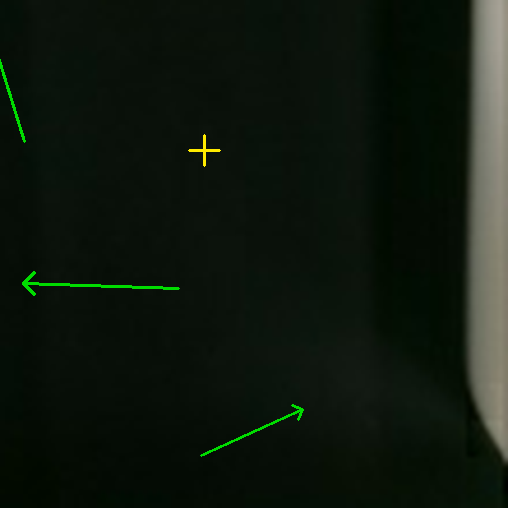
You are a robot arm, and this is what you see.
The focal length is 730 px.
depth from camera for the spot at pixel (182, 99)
0.173 metres
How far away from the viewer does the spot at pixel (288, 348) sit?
0.181 metres
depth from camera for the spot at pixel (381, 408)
0.184 metres
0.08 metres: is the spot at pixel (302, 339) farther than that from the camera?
yep
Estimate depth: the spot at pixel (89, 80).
0.172 metres
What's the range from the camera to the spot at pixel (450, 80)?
0.175 metres
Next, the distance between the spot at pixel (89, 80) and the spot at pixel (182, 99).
0.022 metres
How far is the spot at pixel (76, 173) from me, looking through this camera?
0.174 metres
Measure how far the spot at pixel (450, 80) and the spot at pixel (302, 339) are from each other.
0.049 metres
